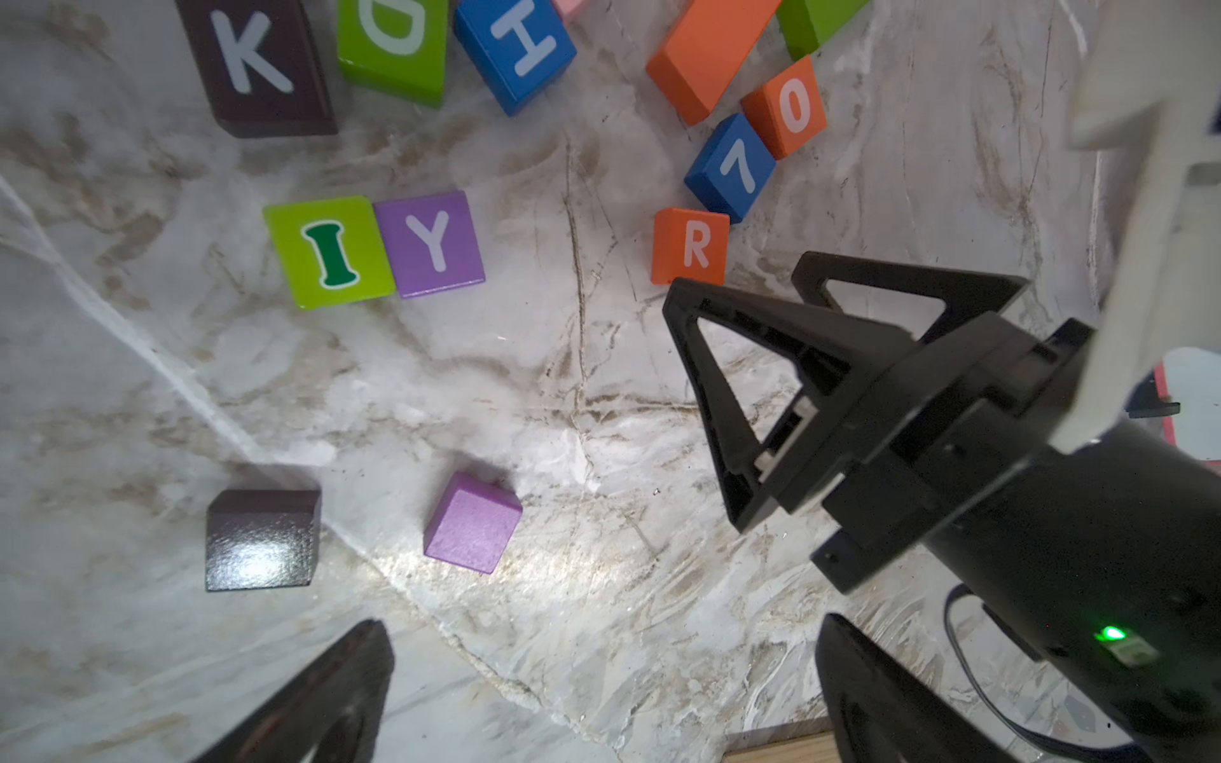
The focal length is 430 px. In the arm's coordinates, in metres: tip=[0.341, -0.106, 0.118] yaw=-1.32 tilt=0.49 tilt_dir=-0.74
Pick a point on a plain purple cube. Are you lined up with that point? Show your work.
Plain purple cube: at (477, 515)
Where the gripper would land: (506, 470)
Error right in the image ≈ -0.015 m
Error up in the image ≈ -0.011 m
Image right, in the arm's axes = (cos(yaw), sin(yaw)) = (cos(-1.32), sin(-1.32)) = (0.248, -0.969)
Image up, in the arm's axes = (-sin(yaw), cos(yaw)) = (0.969, 0.248)
Move = error right × image right + error up × image up = -0.015 × (0.248, -0.969) + (-0.011) × (0.969, 0.248) = (-0.014, 0.012) m
New position = tip + move = (0.341, -0.106) + (-0.014, 0.012) = (0.327, -0.094) m
Distance to move = √((-0.014)² + 0.012²) = 0.018 m
Lined up (within 0.02 m)? 0.018 < 0.02, so yes
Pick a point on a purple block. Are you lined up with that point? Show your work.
Purple block: at (426, 226)
Where the gripper would land: (506, 470)
Error right in the image ≈ -0.026 m
Error up in the image ≈ 0.091 m
Image right, in the arm's axes = (cos(yaw), sin(yaw)) = (cos(-1.32), sin(-1.32)) = (0.248, -0.969)
Image up, in the arm's axes = (-sin(yaw), cos(yaw)) = (0.969, 0.248)
Move = error right × image right + error up × image up = -0.026 × (0.248, -0.969) + 0.091 × (0.969, 0.248) = (0.082, 0.048) m
New position = tip + move = (0.341, -0.106) + (0.082, 0.048) = (0.423, -0.058) m
Distance to move = √(0.082² + 0.048²) = 0.095 m
Lined up (within 0.02 m)? 0.095 ≥ 0.02, so no
